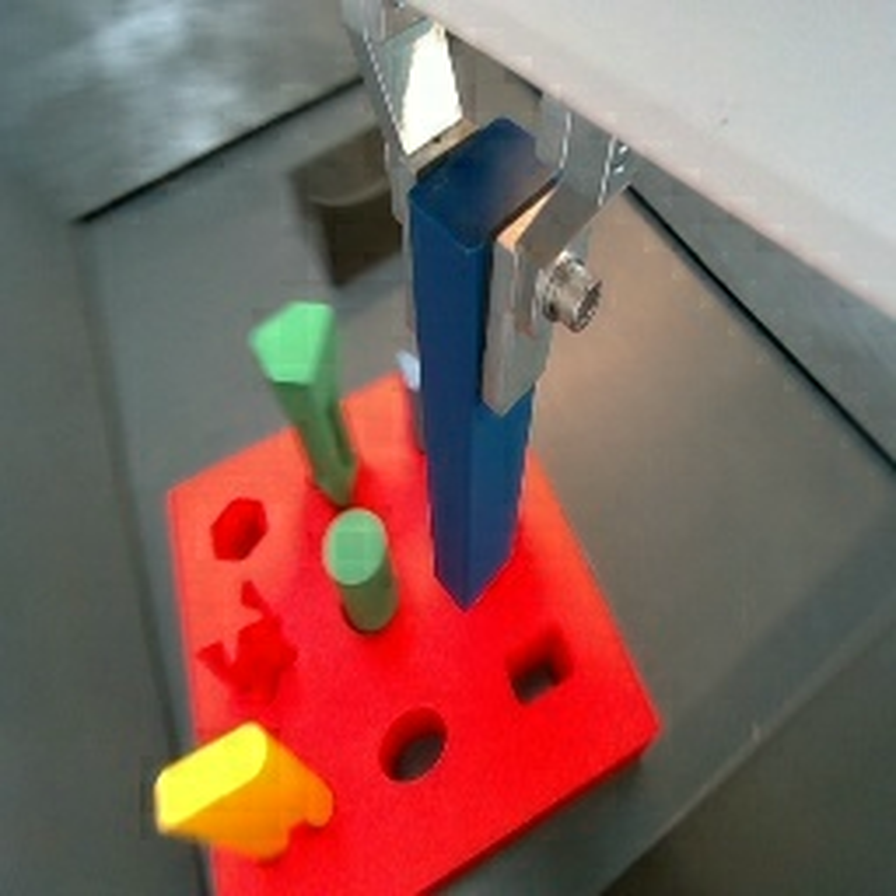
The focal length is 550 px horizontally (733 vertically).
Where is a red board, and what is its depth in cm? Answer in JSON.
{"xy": [348, 701], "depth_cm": 30.1}
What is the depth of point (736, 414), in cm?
41.7
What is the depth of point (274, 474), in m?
0.367
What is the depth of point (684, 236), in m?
0.489
